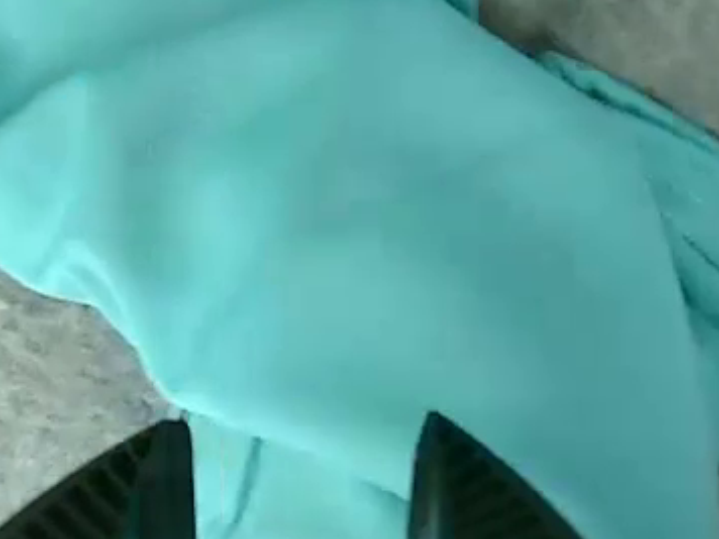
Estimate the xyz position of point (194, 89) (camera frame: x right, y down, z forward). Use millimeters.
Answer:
(-33, -36, 181)

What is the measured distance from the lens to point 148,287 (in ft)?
0.60

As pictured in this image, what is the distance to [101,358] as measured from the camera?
0.22 meters

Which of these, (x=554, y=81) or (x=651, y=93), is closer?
(x=554, y=81)

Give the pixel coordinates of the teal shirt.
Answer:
(374, 257)

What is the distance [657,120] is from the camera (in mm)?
204

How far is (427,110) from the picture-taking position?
178mm

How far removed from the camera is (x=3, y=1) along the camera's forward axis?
199mm

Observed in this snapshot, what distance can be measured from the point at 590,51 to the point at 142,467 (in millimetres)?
139

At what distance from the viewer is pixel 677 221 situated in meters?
0.20

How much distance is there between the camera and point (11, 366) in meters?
0.23

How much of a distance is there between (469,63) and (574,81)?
0.04 metres

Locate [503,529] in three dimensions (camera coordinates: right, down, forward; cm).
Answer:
(1.6, 3.0, 10.7)

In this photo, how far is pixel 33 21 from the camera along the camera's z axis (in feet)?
0.66

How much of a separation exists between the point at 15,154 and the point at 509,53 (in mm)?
105

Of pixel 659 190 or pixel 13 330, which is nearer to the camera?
pixel 659 190

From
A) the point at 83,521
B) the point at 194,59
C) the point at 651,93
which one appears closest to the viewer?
the point at 83,521

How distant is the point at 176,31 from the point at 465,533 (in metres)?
0.14
